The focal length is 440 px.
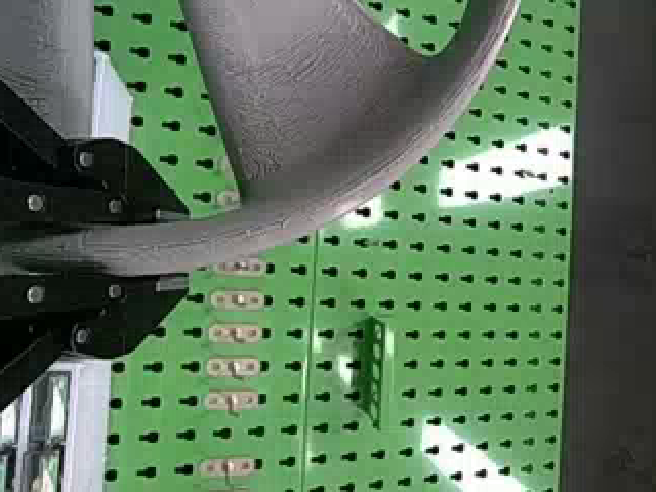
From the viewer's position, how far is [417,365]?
2.391 ft

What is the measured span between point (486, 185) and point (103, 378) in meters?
0.66

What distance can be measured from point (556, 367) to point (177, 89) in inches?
31.39

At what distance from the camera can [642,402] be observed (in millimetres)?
919

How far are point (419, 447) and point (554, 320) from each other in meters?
0.34

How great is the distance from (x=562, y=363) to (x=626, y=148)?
0.50 meters

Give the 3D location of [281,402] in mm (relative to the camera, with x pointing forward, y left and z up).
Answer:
(679, 69, -239)

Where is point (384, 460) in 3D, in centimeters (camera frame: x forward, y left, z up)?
(71.1, -9.3, -35.0)

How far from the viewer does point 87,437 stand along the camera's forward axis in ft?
1.75

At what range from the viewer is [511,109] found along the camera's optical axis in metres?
0.78

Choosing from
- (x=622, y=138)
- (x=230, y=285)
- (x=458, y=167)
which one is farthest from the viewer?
(x=622, y=138)

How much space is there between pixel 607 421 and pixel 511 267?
457mm

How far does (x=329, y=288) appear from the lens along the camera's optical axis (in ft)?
2.29

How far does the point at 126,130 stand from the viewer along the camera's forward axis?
617 mm

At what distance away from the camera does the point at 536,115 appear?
79.0 centimetres

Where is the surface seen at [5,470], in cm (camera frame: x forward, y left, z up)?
(45.4, 31.3, -21.9)

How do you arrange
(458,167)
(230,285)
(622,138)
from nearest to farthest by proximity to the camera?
(230,285)
(458,167)
(622,138)

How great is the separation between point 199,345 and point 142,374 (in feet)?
0.28

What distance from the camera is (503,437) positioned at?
759 mm

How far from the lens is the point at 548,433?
0.78 metres

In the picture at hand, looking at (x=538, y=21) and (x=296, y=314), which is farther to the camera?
(x=538, y=21)

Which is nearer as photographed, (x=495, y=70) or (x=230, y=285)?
(x=230, y=285)

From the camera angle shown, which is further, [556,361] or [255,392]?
[556,361]
